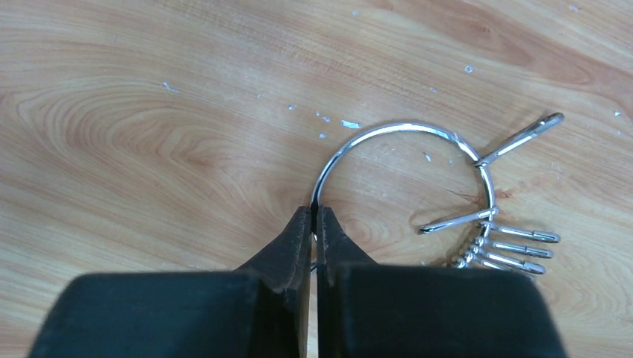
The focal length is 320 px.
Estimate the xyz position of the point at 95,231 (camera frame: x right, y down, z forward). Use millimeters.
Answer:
(-106, 27, 155)

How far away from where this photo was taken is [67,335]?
0.101ft

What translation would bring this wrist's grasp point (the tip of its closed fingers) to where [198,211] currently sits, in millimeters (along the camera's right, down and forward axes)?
(-48, -2, 2)

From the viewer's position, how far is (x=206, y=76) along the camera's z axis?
0.135m

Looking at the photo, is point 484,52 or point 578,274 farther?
point 578,274

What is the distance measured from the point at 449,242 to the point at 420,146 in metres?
0.051

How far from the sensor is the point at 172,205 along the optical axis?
0.151m

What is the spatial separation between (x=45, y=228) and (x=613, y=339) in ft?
0.978

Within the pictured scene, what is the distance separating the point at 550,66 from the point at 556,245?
8.5 cm

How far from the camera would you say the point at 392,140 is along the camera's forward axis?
14.2cm

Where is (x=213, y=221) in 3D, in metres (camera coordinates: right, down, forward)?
(-0.048, 0.021, 0.153)

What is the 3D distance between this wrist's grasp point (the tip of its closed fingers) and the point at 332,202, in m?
0.016

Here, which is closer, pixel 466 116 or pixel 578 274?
pixel 466 116

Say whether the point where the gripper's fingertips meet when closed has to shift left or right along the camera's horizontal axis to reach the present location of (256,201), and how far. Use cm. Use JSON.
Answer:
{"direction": "left", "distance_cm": 2.1}

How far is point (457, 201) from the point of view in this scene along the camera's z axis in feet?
0.491

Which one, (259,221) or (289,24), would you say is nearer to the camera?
(289,24)

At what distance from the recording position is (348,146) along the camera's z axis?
0.143m

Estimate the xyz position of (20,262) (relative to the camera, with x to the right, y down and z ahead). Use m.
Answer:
(-0.147, 0.043, 0.160)

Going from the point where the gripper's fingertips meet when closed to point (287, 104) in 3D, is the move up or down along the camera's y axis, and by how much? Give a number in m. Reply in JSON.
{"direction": "up", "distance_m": 0.049}

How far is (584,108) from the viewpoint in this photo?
0.452 feet

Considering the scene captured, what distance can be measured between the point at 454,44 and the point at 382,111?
0.039 metres

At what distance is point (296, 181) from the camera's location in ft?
0.484

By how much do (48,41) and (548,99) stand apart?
0.696 feet

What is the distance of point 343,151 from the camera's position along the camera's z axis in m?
0.143

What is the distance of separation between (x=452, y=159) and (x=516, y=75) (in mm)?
43
